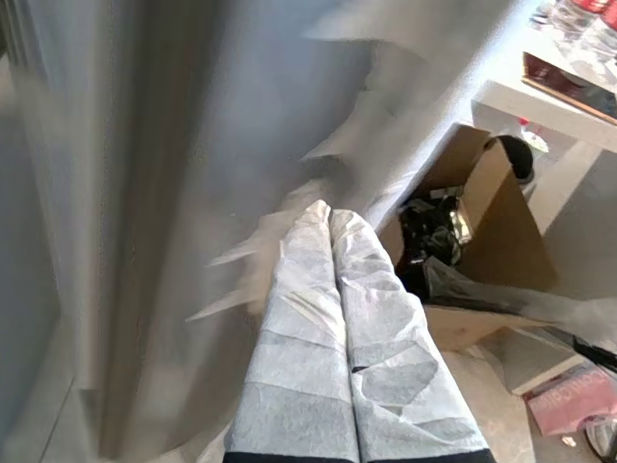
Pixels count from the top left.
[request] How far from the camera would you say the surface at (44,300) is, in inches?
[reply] Roughly 39.0 inches.
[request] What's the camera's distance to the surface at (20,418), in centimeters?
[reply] 93.3 centimeters or so.
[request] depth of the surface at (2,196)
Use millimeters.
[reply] Close to 707 millimeters.
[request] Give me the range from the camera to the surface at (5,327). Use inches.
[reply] 30.9 inches or so.
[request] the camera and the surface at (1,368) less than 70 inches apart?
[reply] Yep.
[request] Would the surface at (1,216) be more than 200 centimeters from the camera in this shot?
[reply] Nope.
